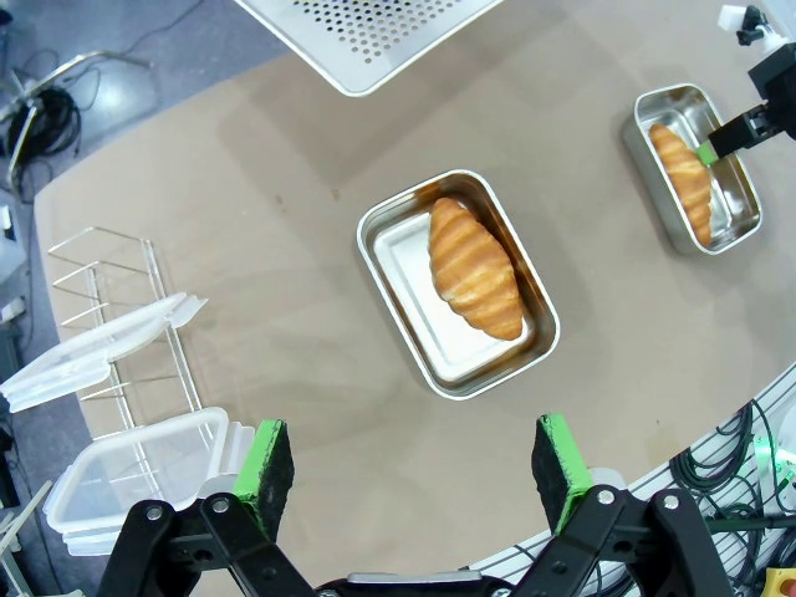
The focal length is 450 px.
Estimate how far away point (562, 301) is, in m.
0.43
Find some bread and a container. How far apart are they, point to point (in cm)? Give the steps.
Bread: pixel (470, 266), depth: about 38.9 cm
Container: pixel (463, 361), depth: about 42.7 cm
Difference in the image plane: about 8.8 cm
Depth difference = 42.7 - 38.9 = 3.8 cm
Total distance = sqrt(difference in the image plane^2 + depth difference^2) = sqrt(8.8^2 + 3.8^2) = 9.6 cm
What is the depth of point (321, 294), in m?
0.43
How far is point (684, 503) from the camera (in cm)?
8.4
